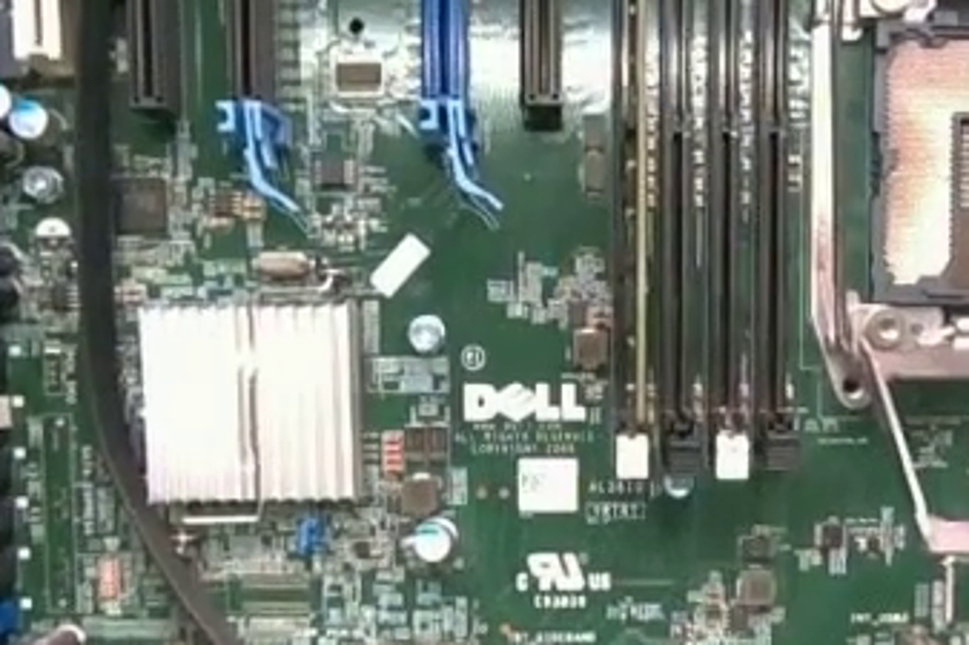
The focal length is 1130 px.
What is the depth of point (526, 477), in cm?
24.8
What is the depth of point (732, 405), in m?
0.243
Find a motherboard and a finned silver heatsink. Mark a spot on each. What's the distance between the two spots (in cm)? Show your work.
Motherboard: at (738, 253), depth ~ 24.2 cm
Finned silver heatsink: at (247, 382), depth ~ 23.9 cm
Gap in the image plane ~ 10.8 cm
Depth gap = 24.2 - 23.9 = 0.3 cm
Straight-line distance = sqrt(gap in the image plane**2 + depth gap**2) = sqrt(10.8**2 + 0.3**2) = 10.8 cm
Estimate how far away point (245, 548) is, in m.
0.248
